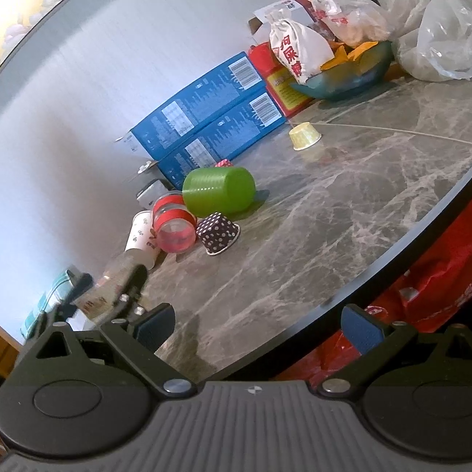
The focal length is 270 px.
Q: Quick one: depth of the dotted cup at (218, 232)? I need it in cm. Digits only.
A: 30.2
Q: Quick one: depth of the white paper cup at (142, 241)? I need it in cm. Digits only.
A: 39.0
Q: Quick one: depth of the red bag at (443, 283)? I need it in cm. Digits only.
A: 31.2
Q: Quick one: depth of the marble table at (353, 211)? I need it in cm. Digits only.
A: 22.3
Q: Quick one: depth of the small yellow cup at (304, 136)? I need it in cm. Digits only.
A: 38.8
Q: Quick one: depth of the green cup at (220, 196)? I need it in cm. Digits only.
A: 32.9
